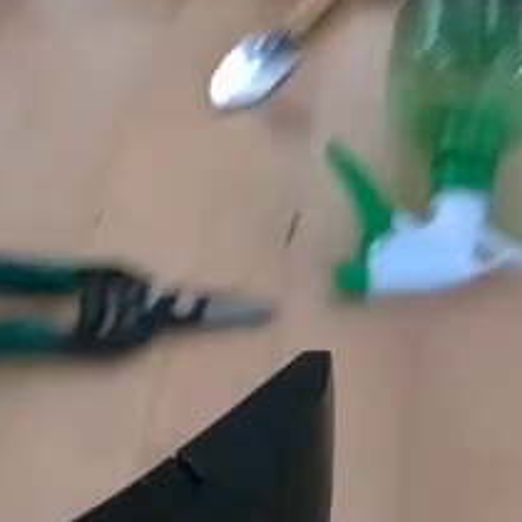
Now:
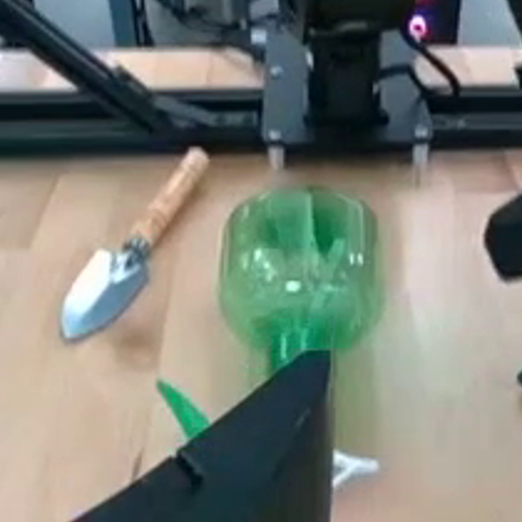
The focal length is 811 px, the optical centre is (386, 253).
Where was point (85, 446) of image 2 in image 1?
[243, 199]
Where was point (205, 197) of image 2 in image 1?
[347, 6]
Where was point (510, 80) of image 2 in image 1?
out of view
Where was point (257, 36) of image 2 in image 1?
out of view
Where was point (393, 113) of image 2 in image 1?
out of view
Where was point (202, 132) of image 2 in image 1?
out of view
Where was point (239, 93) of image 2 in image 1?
out of view
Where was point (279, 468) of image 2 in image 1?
on the gripper
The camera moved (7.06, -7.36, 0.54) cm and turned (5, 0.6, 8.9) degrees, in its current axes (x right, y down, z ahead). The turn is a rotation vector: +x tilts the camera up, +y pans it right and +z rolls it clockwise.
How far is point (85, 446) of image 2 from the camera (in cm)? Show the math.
Match in image 1: (243, 199)
Lens distortion: small
Corrected for the turn = (243, 199) rotated by (-5, -0.6, -8.9) degrees = (233, 293)
Parallax in y = 293 - 446 = -153 px
Pixels from centre = 293 - 253 = 40 px
Depth = (focal length × move down - pixels from centre × move ahead) / parallax = (811 × (-7.36) - 40 × 0.54) / (-153) = (-5968.96 - 21.6) / (-153) = -5990.56 / (-153) = 39.2 cm
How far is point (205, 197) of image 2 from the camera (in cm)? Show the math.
Match in image 1: (347, 6)
Lens distortion: small
Corrected for the turn = (347, 6) rotated by (-5, -0.6, -8.9) degrees = (308, 90)
Parallax in y = 90 - 197 = -107 px
Pixels from centre = 90 - 253 = -163 px
Depth = (focal length × move down - pixels from centre × move ahead) / parallax = (811 × (-7.36) - (-163) × 0.54) / (-107) = (-5968.96 - (-88.02)) / (-107) = -5880.94 / (-107) = 55.0 cm
